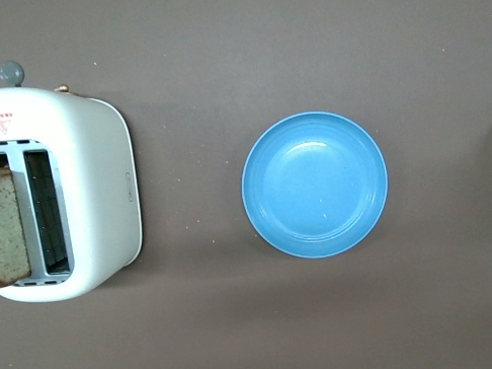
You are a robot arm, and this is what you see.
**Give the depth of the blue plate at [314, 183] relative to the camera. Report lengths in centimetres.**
Approx. 54.8 cm.

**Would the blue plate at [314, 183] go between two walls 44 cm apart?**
Yes.

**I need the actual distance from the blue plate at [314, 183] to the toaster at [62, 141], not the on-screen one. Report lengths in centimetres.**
Approx. 31.2 cm.

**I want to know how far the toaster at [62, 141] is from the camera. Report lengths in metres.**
Approx. 0.384 m.

